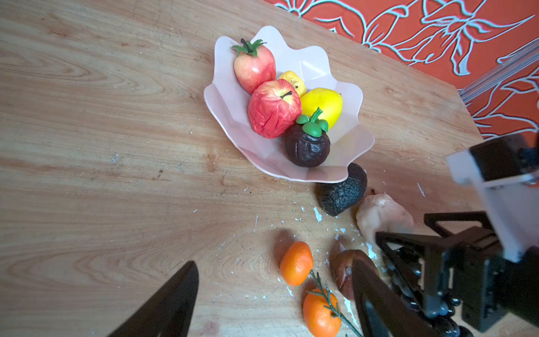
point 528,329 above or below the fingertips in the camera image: below
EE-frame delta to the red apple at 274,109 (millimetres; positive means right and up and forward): (2, 37, 179)
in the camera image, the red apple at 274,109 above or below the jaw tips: above
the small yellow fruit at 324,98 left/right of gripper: right
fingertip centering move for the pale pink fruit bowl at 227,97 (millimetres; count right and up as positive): (-61, 47)
